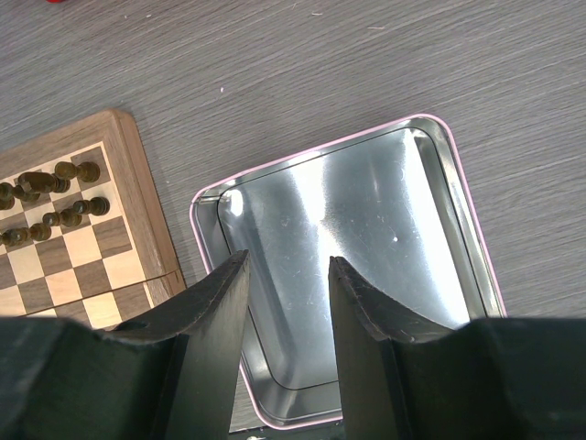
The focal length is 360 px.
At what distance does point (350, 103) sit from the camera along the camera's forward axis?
0.920 ft

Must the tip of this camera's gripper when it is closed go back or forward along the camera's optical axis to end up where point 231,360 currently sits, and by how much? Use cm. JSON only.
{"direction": "back", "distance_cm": 4.0}

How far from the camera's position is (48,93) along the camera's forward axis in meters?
0.324

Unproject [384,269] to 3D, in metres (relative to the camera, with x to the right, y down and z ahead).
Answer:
(0.071, 0.040, 0.284)

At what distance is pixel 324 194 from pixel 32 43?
0.300m

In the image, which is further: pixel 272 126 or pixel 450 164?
pixel 272 126

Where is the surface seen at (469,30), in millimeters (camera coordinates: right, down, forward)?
(129, -139, 261)

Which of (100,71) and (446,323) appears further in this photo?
(100,71)

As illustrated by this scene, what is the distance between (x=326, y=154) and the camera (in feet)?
0.928

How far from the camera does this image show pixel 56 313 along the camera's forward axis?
0.313m

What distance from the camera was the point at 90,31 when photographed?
31.2 centimetres

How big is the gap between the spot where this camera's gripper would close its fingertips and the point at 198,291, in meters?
0.054

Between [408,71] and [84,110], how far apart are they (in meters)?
0.280

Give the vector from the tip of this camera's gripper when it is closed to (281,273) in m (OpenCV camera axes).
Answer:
(-0.008, 0.027, 0.149)

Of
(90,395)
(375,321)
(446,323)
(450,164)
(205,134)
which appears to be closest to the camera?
(90,395)

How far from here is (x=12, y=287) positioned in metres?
0.319

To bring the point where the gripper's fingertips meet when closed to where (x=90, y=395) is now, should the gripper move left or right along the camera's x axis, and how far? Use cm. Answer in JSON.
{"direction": "left", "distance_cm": 2.0}

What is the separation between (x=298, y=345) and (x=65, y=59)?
326mm

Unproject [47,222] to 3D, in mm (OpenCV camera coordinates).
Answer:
(-212, 2, 304)

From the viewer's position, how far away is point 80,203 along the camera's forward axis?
11.63 inches

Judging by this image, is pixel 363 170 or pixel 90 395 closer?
pixel 90 395

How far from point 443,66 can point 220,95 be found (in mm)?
177

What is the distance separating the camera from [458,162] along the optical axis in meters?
0.222

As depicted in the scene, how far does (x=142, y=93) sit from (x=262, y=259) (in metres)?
0.177

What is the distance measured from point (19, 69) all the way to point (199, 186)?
8.08 inches

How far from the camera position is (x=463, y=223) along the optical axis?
0.264 metres

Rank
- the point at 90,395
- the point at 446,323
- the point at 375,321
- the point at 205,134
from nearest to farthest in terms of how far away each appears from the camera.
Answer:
the point at 90,395 → the point at 375,321 → the point at 446,323 → the point at 205,134
